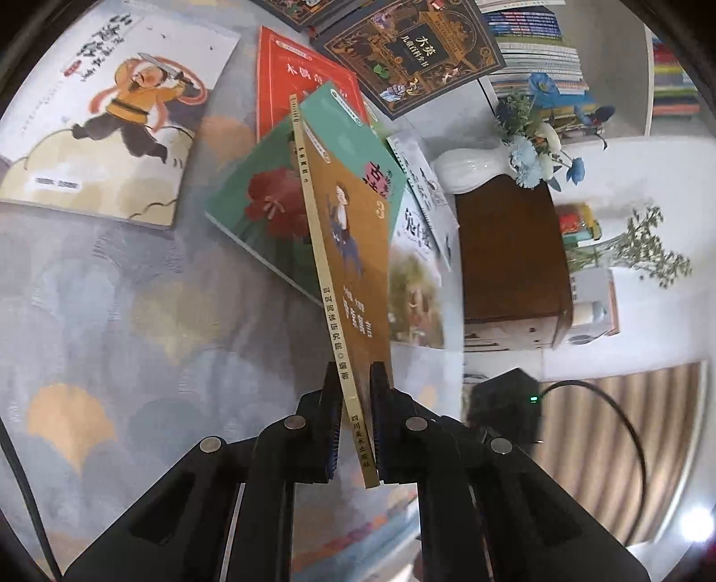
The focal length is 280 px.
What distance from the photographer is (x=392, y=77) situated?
308mm

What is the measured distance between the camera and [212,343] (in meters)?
0.147

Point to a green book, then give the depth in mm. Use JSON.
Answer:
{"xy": [260, 215], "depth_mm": 164}

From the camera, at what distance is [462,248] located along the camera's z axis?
56.8cm

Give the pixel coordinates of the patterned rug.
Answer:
(112, 314)

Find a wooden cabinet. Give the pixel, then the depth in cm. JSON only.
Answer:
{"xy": [510, 255], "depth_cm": 49.3}

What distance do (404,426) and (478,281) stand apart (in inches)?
20.46

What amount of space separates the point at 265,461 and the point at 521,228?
593 millimetres

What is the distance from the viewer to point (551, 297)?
426 millimetres

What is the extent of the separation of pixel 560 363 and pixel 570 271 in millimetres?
952

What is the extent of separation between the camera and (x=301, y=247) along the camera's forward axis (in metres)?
0.189

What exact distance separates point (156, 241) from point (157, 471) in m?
0.131

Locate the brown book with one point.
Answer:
[347,251]

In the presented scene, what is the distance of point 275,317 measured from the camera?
0.185 meters

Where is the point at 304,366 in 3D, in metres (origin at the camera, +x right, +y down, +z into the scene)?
(-0.038, 0.051, 0.200)

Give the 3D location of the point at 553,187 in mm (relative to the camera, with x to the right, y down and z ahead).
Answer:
(456, -256, 472)

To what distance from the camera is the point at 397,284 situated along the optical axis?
0.977 feet

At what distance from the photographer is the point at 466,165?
17.43 inches

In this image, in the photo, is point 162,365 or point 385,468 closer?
point 385,468

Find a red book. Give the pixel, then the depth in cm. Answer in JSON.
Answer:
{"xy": [291, 76], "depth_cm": 20.7}

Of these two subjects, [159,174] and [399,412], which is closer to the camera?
[399,412]

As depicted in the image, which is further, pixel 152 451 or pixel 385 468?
pixel 152 451
